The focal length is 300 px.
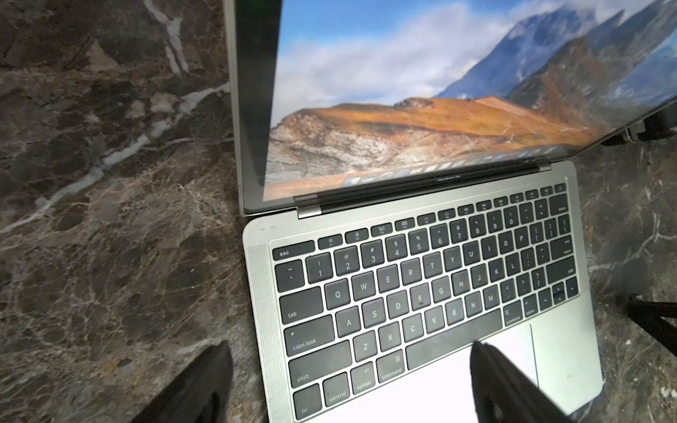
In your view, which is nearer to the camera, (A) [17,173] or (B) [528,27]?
(B) [528,27]

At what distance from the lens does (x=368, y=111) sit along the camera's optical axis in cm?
11.2

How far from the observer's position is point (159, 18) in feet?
0.539

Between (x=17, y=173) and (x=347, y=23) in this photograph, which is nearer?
(x=347, y=23)

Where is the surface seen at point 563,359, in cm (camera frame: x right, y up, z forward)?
(20.4, -12.5, 27.1)

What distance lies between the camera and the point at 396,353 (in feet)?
0.699

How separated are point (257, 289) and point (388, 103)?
126 millimetres

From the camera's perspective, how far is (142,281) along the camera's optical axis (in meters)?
0.167

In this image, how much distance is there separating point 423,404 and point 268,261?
0.152 metres

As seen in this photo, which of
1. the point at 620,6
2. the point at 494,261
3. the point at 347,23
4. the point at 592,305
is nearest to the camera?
the point at 347,23

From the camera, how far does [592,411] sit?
0.300m

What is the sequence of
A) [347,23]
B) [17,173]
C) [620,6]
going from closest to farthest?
1. [347,23]
2. [620,6]
3. [17,173]

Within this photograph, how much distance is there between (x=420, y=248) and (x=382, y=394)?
0.097 meters

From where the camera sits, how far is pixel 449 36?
8.7cm

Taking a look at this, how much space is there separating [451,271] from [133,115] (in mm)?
227

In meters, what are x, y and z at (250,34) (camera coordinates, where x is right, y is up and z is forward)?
(-0.021, 0.039, 0.068)

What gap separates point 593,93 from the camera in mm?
153

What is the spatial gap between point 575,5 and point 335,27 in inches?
3.16

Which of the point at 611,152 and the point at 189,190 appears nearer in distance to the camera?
the point at 189,190

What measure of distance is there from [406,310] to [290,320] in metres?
0.082

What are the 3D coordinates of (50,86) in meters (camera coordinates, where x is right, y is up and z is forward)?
(-0.144, 0.059, 0.150)

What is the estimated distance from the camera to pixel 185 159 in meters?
0.171

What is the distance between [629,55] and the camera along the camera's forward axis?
126 millimetres
